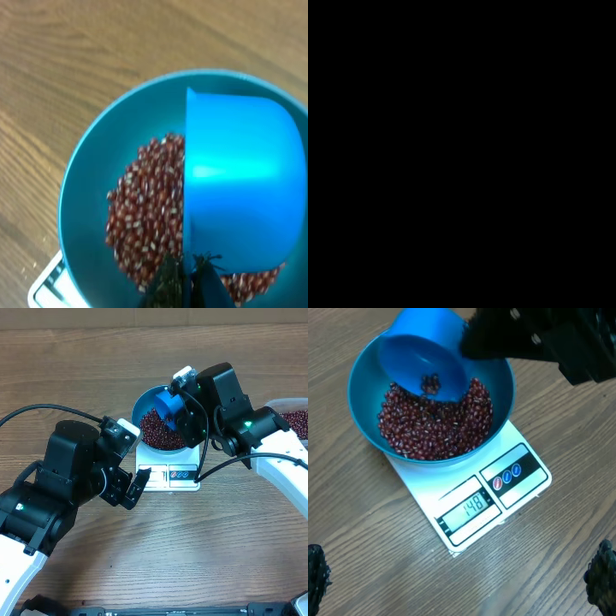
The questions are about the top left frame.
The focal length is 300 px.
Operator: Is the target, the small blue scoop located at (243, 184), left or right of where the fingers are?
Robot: right
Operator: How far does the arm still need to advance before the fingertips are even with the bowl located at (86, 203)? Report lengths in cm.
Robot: 9.4 cm
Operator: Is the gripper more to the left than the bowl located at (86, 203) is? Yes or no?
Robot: no
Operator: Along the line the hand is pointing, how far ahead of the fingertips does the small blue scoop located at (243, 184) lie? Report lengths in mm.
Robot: 21 mm
